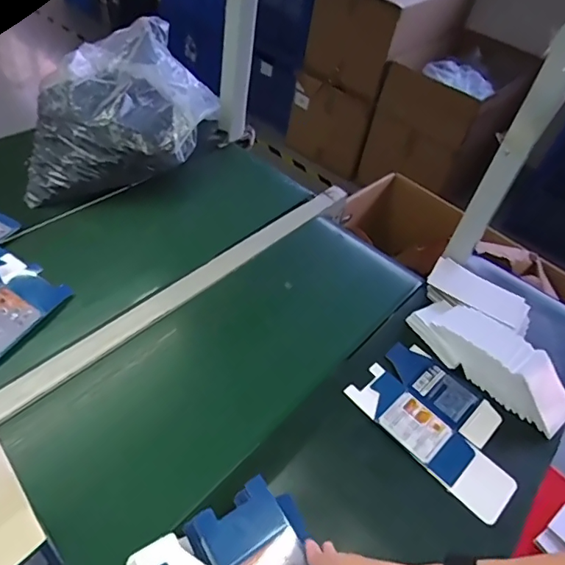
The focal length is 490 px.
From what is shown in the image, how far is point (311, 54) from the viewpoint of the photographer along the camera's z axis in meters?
1.845

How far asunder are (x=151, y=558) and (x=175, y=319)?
339 mm

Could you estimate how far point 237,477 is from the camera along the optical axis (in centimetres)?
62.3

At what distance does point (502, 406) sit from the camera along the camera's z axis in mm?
717

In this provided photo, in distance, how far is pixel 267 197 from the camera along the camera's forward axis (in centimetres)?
107.5

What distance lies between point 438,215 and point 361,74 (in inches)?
28.00

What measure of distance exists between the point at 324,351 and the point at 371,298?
0.167 meters

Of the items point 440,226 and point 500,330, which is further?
point 440,226

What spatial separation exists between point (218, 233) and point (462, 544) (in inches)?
30.48

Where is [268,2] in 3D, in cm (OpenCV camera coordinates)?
(-5.3, -110.3, 187.8)

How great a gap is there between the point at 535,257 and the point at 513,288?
0.412 m

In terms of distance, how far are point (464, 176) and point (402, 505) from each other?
148.1 cm

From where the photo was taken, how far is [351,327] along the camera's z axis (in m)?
0.783

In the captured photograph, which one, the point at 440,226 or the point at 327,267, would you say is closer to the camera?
the point at 327,267

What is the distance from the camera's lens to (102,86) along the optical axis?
0.872 m

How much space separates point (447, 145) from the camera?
1755mm

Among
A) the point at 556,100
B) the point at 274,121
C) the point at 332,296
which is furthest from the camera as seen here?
the point at 274,121

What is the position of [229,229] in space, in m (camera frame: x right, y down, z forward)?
(-0.121, -0.122, 1.120)

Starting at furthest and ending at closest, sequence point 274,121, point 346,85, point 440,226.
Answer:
point 274,121 > point 346,85 > point 440,226

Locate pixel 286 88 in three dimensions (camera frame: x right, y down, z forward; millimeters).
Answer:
(17, -817, 2023)

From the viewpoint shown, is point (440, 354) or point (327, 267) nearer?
point (440, 354)

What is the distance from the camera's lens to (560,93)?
0.626 meters

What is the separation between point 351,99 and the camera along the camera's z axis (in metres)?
1.821
